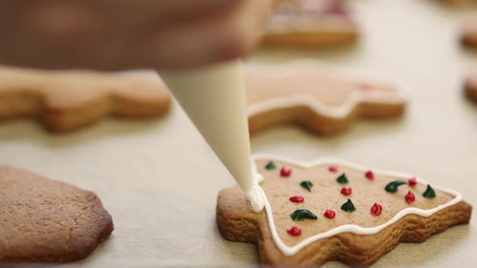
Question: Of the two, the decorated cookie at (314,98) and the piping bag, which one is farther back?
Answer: The decorated cookie

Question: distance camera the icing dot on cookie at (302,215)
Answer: 31.9 centimeters

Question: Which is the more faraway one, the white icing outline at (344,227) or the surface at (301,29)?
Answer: The surface at (301,29)

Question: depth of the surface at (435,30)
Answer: 52.5 centimeters

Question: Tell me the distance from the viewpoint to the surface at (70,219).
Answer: 32.3 centimeters

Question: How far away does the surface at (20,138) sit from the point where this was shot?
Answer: 39.5 centimeters

